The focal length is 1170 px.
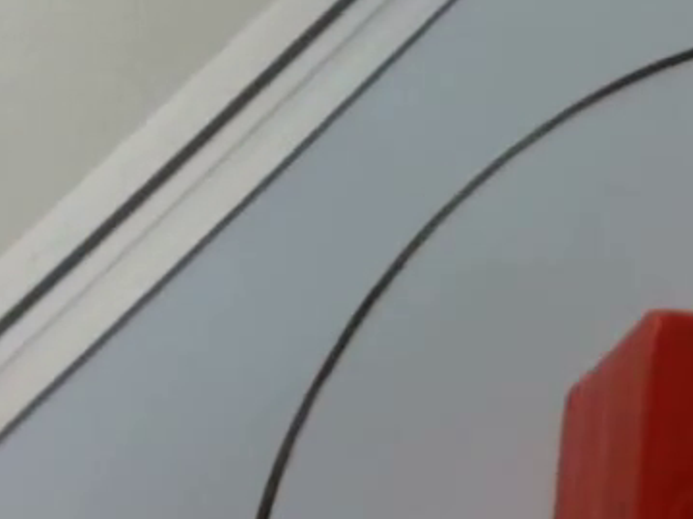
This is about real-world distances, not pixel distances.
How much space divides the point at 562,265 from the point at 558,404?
0.019 metres

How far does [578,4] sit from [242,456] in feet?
0.253

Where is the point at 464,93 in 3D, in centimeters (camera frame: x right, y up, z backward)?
(1.6, 2.3, -16.1)

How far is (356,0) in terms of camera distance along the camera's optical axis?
165 mm

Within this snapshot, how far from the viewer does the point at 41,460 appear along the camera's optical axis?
0.149 m

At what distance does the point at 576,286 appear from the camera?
0.506 ft

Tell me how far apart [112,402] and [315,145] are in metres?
0.043

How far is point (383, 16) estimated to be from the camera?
164 millimetres

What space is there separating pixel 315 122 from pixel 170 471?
0.050m

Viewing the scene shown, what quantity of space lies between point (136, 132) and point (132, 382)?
3.4 cm

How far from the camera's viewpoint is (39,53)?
0.167 meters

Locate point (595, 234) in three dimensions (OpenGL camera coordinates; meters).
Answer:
(0.033, 0.003, -0.156)

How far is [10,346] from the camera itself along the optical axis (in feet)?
0.502

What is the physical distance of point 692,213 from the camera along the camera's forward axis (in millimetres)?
157

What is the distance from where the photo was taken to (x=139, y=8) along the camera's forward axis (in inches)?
6.62

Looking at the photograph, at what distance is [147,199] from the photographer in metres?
0.158

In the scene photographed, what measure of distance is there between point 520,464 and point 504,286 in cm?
2.3

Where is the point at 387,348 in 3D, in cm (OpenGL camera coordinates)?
(0.5, -1.2, -15.2)
